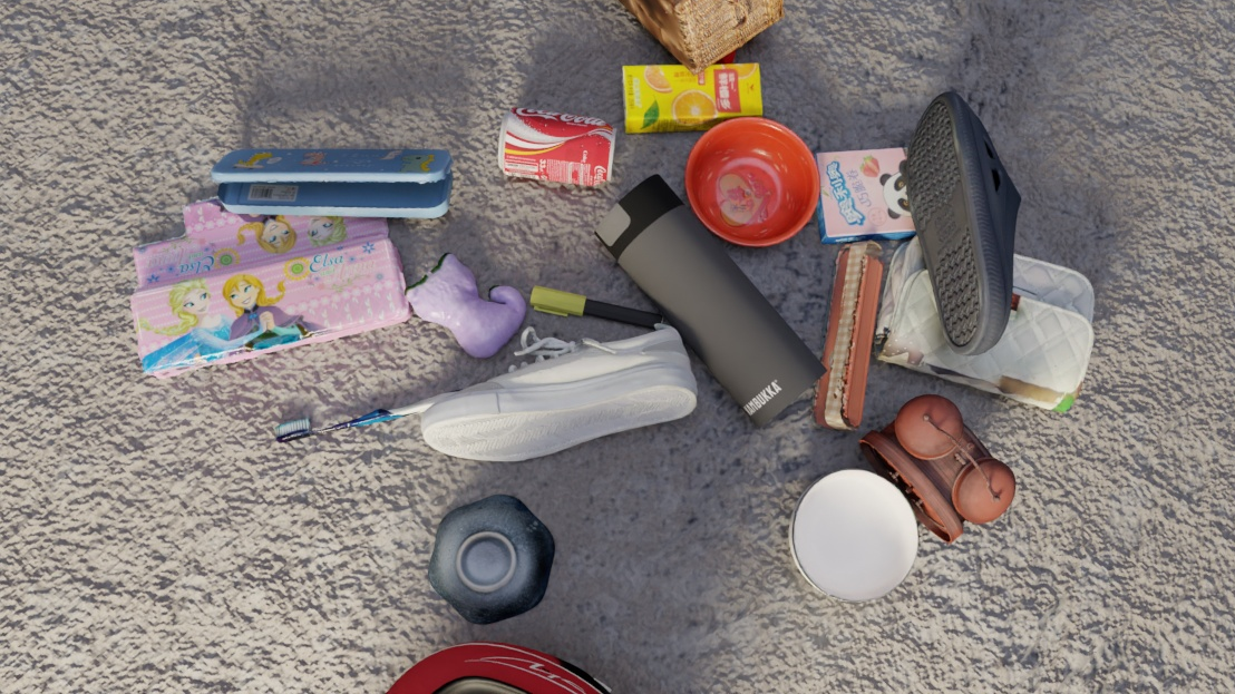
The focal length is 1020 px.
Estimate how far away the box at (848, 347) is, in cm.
97.5
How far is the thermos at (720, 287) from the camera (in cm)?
93.8
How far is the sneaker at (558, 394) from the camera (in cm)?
91.0
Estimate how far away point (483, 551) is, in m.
0.851
